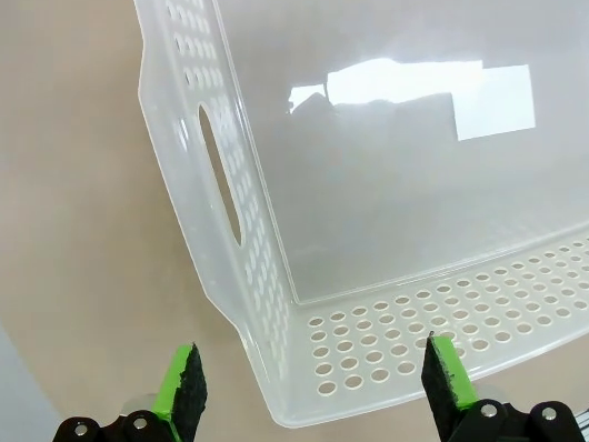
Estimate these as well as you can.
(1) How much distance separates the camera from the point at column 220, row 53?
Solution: approximately 0.171 m
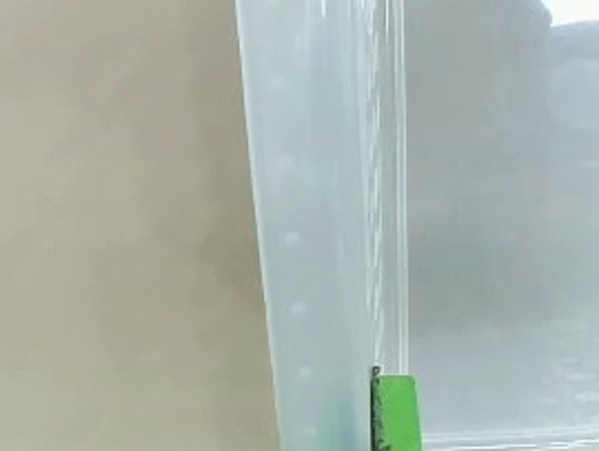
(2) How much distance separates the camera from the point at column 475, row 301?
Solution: approximately 0.194 m
